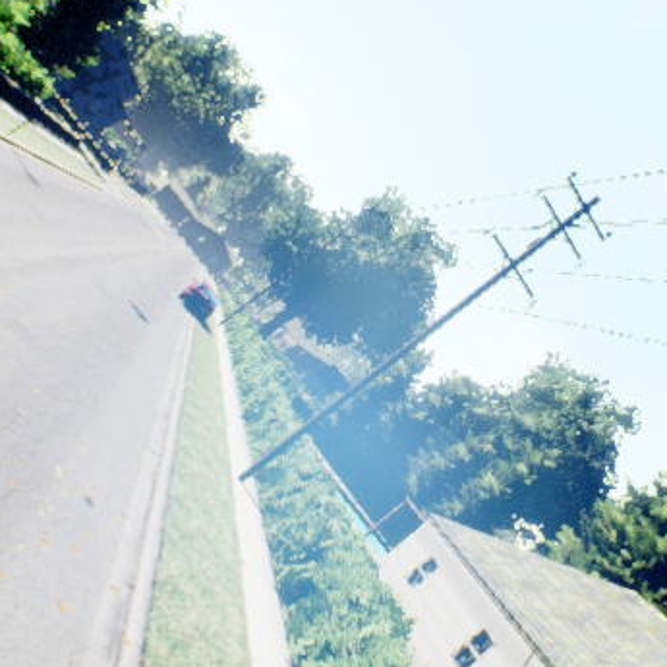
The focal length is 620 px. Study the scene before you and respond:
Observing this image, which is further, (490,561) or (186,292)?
(186,292)

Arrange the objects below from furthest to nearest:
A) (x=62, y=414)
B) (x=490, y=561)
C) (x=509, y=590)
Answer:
(x=490, y=561), (x=509, y=590), (x=62, y=414)

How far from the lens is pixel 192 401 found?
17130 millimetres

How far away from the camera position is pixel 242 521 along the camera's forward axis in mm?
12960

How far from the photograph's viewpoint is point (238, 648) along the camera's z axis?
8.19 meters

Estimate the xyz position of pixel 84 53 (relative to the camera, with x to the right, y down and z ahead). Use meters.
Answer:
(-20.51, -23.17, 53.19)

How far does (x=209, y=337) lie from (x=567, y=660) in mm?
22843

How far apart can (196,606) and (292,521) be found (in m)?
5.47

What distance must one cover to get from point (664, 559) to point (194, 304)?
41.6m

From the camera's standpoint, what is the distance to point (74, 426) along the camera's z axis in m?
8.96

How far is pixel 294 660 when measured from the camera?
32.0 feet

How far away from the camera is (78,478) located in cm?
790

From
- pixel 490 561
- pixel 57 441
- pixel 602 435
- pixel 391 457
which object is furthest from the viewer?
pixel 602 435

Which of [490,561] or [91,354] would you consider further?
[490,561]

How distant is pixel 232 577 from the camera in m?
9.97

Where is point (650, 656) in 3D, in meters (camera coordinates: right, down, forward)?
(10.05, 10.23, 18.77)

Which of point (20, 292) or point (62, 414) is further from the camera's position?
point (20, 292)

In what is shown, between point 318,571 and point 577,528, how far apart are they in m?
69.6

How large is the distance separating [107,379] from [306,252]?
53.3 meters

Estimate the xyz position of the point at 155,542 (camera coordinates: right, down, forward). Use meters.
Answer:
(-2.33, 2.77, 8.27)

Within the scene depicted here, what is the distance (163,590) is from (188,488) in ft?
12.5

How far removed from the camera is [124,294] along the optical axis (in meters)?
20.1

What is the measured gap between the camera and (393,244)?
68193 millimetres
